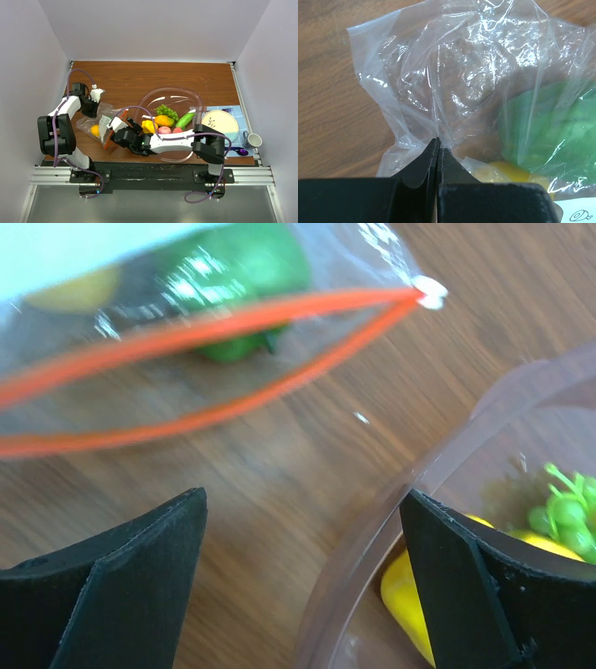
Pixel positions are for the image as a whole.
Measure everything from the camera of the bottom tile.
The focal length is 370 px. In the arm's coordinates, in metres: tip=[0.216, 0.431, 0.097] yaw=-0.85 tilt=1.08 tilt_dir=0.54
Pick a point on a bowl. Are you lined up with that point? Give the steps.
Bowl: pixel (370, 544)
Going straight down, the gripper lands at: (260, 503)
Error right in the image ≈ 0.072 m
Error up in the image ≈ -0.025 m
Image right, in the arm's axes = (cos(yaw), sin(yaw)) = (cos(-0.85), sin(-0.85)) = (0.660, -0.751)
Image up, in the arm's axes = (-sin(yaw), cos(yaw)) = (0.751, 0.660)
Move = error right * image right + error up * image up = 0.072 * (0.660, -0.751) + (-0.025) * (0.751, 0.660) = (0.029, -0.071) m
Target = tip + move = (0.216, 0.431) + (0.029, -0.071) = (0.245, 0.360) m
Length of the move = sqrt(0.029^2 + (-0.071)^2) = 0.077 m
Lined up (within 0.02 m)? 0.077 >= 0.02, so no
